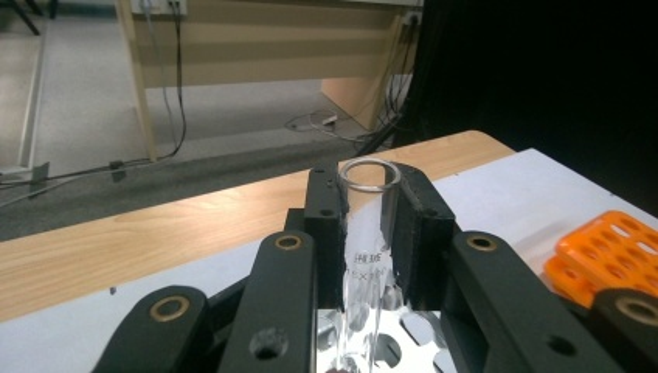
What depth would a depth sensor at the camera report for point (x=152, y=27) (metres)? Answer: Close to 1.165 m.
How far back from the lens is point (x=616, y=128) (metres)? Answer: It's roughly 0.909 m from the lens.
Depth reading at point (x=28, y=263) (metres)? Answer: Roughly 0.277 m from the viewpoint.
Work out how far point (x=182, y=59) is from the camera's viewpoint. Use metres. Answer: About 1.279 m from the camera.
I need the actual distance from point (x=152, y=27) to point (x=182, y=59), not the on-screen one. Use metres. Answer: Around 0.145 m, point to point.
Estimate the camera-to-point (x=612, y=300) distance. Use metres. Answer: 0.061 m from the camera.
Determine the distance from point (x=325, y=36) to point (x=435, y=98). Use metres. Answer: Approximately 0.563 m.
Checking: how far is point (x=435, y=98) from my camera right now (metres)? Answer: It's roughly 1.437 m from the lens.
